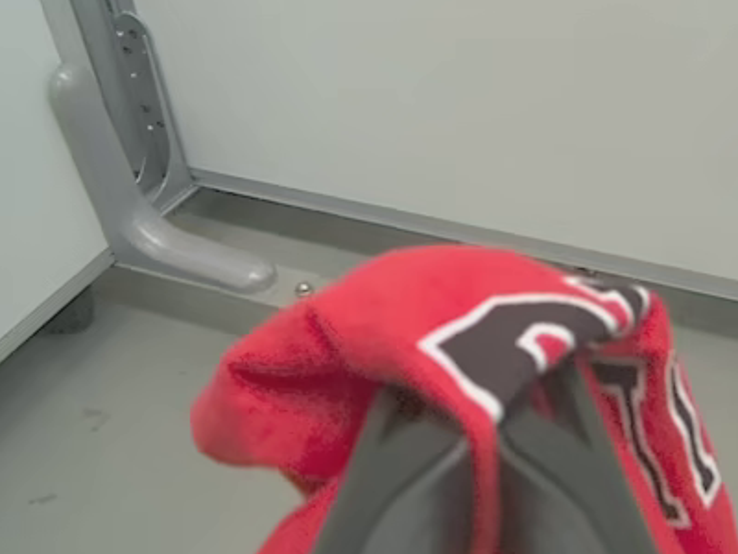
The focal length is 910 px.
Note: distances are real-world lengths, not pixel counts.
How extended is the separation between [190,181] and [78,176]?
0.558 feet

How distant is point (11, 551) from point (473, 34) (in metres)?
0.509

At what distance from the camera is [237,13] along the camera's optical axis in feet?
2.522

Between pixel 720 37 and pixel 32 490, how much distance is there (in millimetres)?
611

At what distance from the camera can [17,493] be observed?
0.733 metres

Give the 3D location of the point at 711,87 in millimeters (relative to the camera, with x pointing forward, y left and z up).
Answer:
(607, -239, 131)

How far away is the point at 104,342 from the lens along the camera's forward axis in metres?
0.859

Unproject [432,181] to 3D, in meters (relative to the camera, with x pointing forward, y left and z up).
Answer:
(0.782, -0.057, 0.081)

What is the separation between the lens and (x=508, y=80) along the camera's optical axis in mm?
682

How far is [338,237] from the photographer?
92.9cm

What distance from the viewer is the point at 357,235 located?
3.040 feet

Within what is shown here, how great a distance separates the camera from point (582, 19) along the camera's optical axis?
2.038 ft

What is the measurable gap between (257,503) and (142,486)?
0.310 feet

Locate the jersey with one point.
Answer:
(364, 351)

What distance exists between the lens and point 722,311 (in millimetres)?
783
